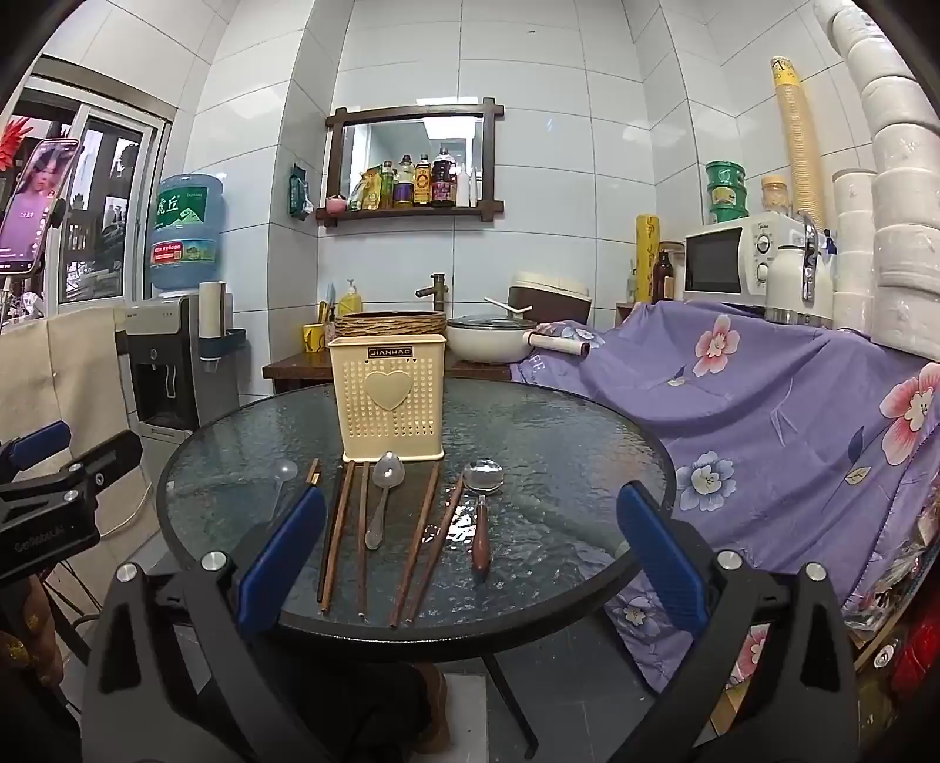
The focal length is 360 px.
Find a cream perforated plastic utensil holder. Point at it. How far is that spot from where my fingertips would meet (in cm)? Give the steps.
Where the fingertips would meet: at (472, 478), depth ≈ 12.9 cm
Cream perforated plastic utensil holder: at (389, 380), depth ≈ 43.0 cm
Ahead = object depth − fingertip depth = 43.0 − 12.9 = 30.1 cm
Right of the fingertips ≈ -9.8 cm
Down from the fingertips ≈ -3.5 cm
Straight-line distance = √(ahead² + right² + down²) = √(30.1² + (-9.8)² + (-3.5)²) = 31.8 cm
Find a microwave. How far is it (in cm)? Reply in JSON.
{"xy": [729, 255], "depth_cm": 78.2}
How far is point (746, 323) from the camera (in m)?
0.632
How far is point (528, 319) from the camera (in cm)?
119.9
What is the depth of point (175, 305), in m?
0.780
